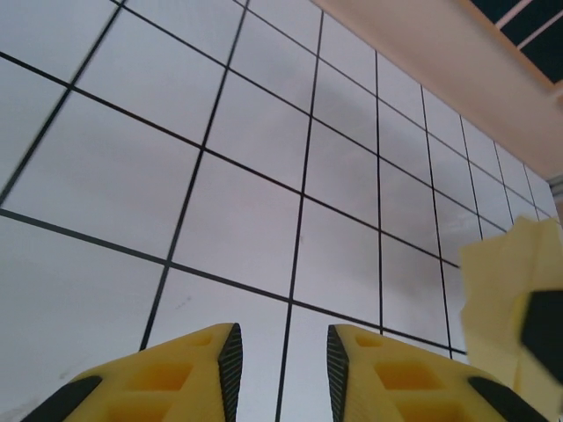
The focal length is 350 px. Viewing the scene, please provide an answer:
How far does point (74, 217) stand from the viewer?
0.693 ft

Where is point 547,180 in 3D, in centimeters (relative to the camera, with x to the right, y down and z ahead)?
(57.9, -7.0, 74.4)

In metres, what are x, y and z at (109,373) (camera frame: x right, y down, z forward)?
(-0.033, 0.031, 0.066)

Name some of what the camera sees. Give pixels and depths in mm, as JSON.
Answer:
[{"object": "yellow paper", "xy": [510, 282], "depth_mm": 231}]

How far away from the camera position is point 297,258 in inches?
11.53

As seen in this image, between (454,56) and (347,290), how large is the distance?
0.443 metres

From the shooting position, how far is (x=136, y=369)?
69mm

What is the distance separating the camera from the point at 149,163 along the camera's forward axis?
0.251 m

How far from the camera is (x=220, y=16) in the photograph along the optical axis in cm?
35.3

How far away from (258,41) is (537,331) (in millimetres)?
352

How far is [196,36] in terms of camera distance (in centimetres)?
32.4

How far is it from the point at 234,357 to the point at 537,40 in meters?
0.645

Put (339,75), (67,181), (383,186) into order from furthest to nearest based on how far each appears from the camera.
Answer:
(339,75) → (383,186) → (67,181)

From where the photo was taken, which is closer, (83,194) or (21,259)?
(21,259)

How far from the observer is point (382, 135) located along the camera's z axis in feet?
1.426

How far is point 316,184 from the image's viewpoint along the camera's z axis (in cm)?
33.8

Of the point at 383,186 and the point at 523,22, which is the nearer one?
the point at 383,186

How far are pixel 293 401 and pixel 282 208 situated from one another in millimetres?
149
